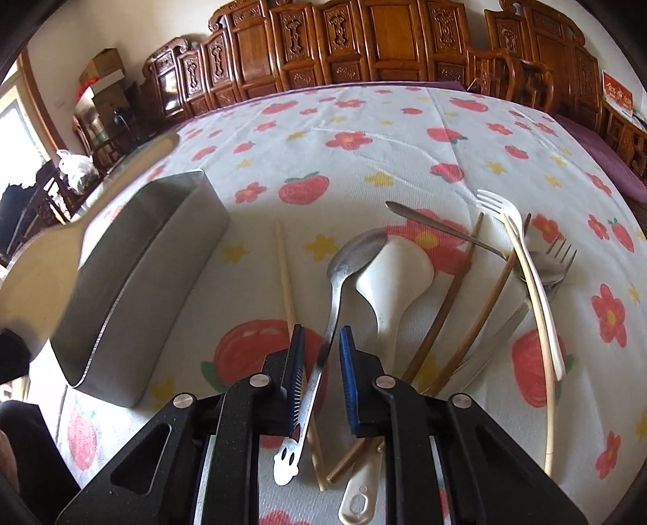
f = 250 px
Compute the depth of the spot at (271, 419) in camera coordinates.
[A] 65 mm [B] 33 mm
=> [A] 65 mm
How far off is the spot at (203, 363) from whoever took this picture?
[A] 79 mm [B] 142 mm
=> [B] 142 mm
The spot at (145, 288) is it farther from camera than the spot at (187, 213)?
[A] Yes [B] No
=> [B] No
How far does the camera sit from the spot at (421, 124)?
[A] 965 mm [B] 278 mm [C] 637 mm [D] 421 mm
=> [B] 278 mm
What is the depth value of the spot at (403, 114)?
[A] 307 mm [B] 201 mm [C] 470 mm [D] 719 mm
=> [A] 307 mm
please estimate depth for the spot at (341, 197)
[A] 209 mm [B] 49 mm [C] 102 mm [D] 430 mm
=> [A] 209 mm
